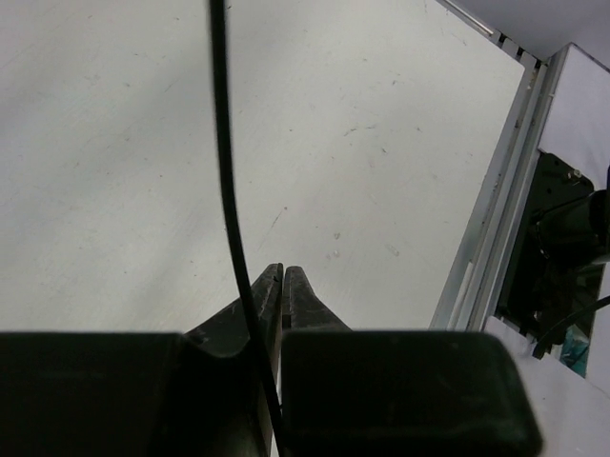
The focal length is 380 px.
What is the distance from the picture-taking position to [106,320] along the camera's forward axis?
0.800 feet

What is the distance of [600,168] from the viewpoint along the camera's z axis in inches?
17.08

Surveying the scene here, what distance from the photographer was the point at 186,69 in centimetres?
31.4

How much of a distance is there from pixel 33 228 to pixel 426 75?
1.258ft

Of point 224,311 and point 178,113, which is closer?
point 224,311

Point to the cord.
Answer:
(222, 142)

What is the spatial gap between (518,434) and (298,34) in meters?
0.391

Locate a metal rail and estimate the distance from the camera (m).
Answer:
[497, 238], 0.367 m

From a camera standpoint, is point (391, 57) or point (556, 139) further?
point (556, 139)

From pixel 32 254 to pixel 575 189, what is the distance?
50.5cm

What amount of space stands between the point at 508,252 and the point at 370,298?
158mm

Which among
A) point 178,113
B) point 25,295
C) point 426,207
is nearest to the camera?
point 25,295

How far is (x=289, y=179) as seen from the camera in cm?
31.3

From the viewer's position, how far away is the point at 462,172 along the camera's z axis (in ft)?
1.221

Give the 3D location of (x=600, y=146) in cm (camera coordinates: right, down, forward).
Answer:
(36.5, -10.4, 44.6)

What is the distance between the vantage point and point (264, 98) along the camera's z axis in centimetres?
32.8

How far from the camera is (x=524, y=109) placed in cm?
43.6

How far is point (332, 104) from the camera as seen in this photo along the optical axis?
0.348 metres

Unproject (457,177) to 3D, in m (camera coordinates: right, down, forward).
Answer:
(0.157, -0.054, 0.368)
